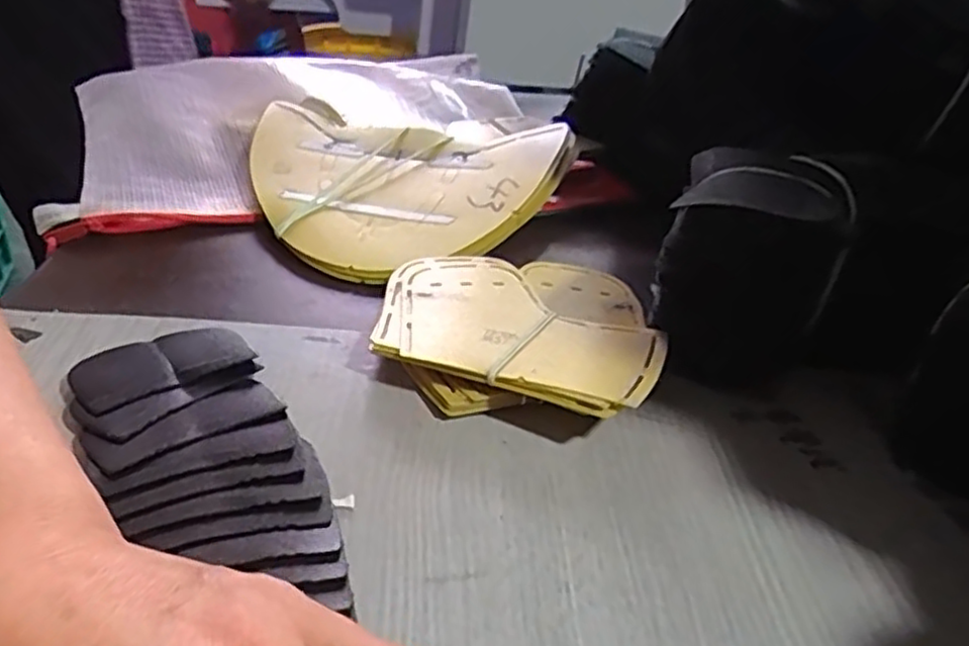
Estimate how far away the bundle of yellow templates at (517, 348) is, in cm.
34.7
